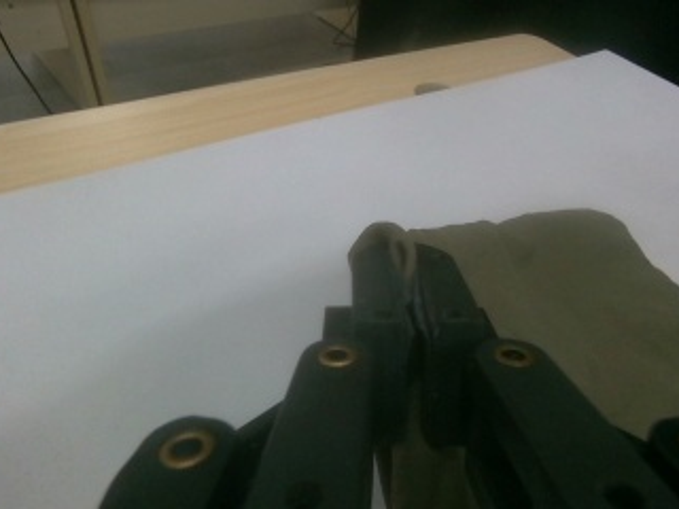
<question>Report the depth value at pixel (544, 261). [cm] Round it. Format: JSON</question>
<answer>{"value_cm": 23}</answer>
<question>What depth does the camera see pixel (283, 24) at? [cm] Round it. Format: JSON</question>
<answer>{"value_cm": 201}</answer>
<question>How much farther from the viewer is pixel (389, 64) than pixel (550, 295)? [cm] Round it. Format: JSON</question>
<answer>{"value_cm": 24}</answer>
